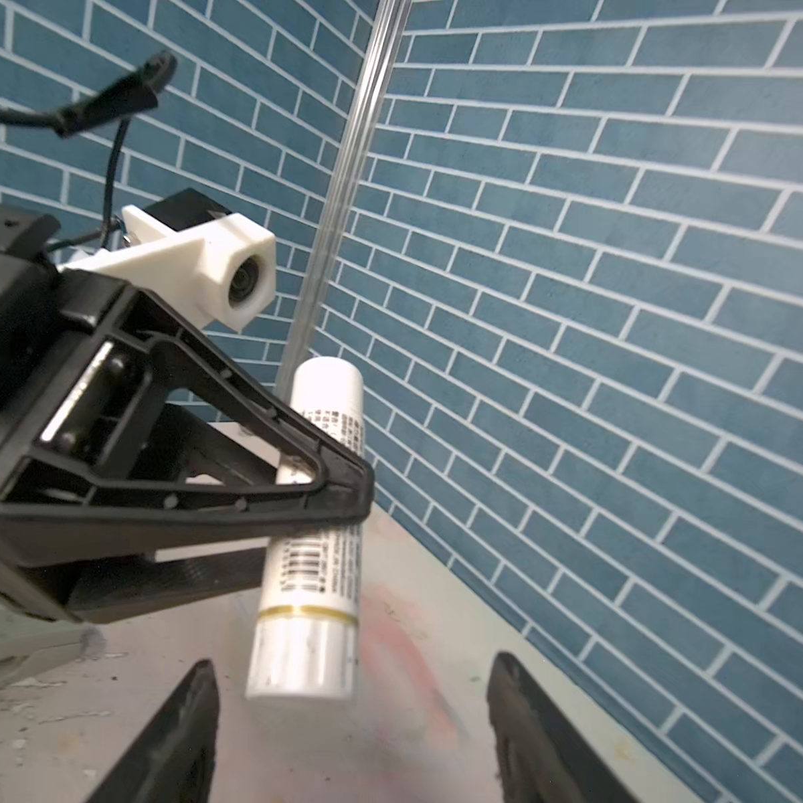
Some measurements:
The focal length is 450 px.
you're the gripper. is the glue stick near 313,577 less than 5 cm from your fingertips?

Yes.

